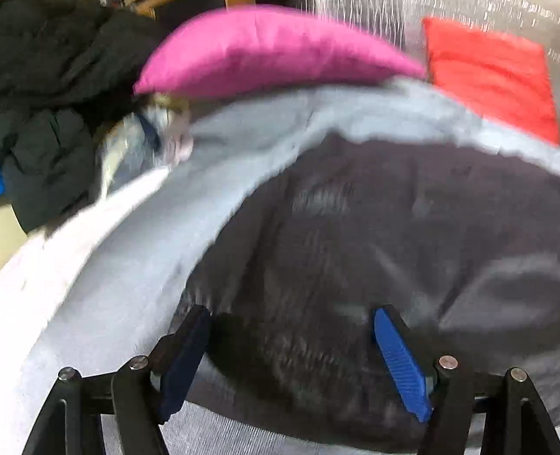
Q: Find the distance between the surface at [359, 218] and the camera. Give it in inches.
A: 7 inches.
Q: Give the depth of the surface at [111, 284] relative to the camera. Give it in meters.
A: 0.23 meters.
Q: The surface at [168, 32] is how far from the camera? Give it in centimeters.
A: 39 centimeters.
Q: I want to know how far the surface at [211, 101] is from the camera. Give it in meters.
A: 0.41 meters.
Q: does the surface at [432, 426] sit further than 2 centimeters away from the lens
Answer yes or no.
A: Yes.
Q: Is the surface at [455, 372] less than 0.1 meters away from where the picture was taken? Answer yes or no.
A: Yes.
